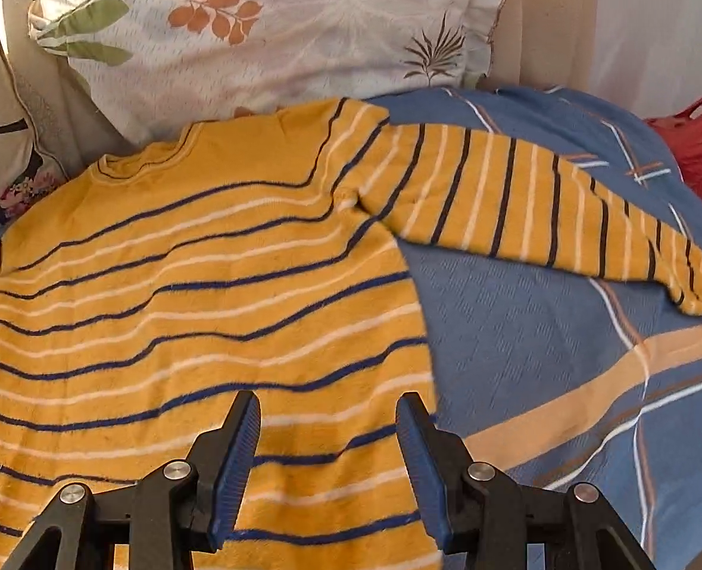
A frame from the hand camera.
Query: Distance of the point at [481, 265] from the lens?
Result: Approximately 24 cm.
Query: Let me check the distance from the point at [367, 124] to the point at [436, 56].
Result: Approximately 16 cm.
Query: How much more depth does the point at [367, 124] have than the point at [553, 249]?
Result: Approximately 7 cm.
